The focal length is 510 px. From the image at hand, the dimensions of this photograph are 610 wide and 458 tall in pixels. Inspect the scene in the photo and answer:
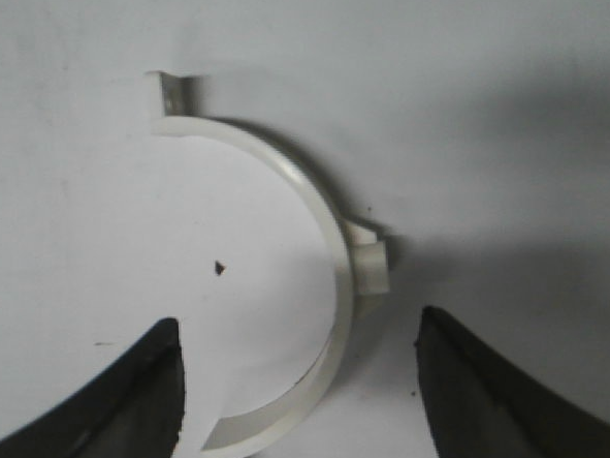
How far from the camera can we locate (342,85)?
18.0 centimetres

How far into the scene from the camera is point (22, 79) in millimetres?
195

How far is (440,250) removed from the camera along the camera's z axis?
0.604 ft

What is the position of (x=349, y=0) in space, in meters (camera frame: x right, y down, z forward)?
(0.016, -0.080, 0.177)

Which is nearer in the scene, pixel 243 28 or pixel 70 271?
pixel 243 28

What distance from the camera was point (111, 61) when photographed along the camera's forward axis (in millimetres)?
190

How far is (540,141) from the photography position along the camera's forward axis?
175mm

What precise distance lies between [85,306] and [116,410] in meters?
0.140

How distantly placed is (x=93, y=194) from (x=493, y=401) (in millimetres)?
168

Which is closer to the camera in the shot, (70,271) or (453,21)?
(453,21)

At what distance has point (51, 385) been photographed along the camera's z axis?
0.688ft

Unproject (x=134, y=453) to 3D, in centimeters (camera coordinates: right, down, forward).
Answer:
(-2.8, 3.6, 8.4)

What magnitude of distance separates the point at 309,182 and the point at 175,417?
88 mm

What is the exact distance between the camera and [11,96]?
0.646 ft

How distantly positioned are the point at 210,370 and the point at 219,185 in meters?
0.072

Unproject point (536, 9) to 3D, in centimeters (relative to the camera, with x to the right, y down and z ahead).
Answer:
(7.7, -7.3, 17.0)

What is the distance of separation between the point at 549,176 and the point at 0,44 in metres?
0.210

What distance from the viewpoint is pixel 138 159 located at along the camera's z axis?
19.3 centimetres

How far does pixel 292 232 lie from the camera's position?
189 millimetres

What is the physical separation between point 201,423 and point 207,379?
0.059 feet
